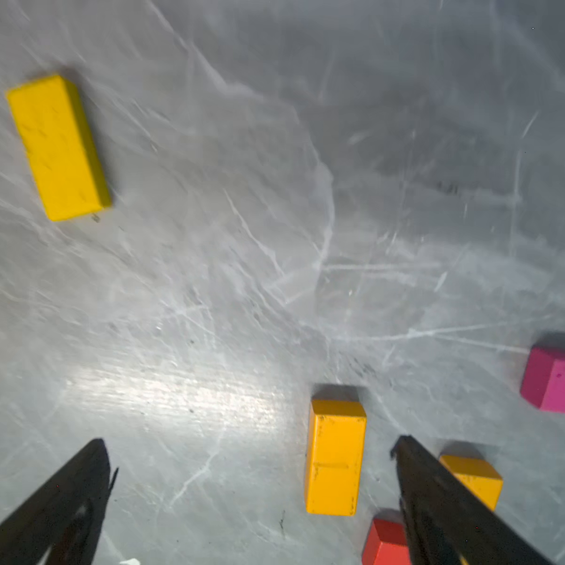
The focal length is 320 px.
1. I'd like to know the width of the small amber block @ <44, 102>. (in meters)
Approximately 0.032m.
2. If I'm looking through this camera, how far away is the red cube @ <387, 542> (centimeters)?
Approximately 19.1cm.
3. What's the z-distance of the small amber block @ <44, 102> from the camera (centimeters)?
Approximately 15.2cm.
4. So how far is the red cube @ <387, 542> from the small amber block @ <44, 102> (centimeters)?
Approximately 29.4cm.
